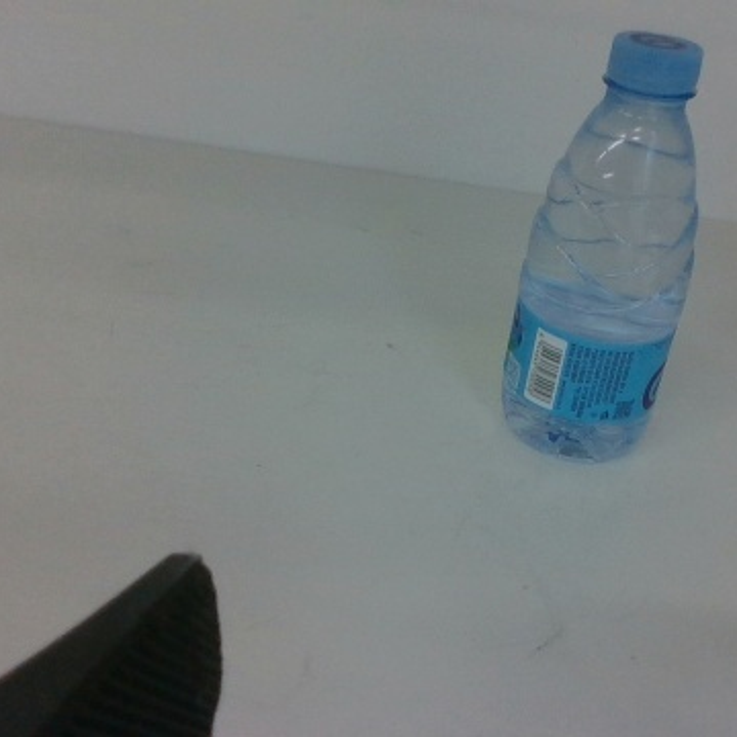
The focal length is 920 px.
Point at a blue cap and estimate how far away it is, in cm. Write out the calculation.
Position in the image: (652, 68)
Opposite edges: (611, 57), (699, 73)
Span in pixels = sqrt((699 - 611)**2 + (73 - 57)**2) = 89 px
Actual span ~ 3.0 cm
Depth = focal length * actual span / span in pixels = 920 * 3.0 / 89 = 31.0 cm
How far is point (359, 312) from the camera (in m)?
0.472
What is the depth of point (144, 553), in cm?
31.8
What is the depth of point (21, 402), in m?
0.375
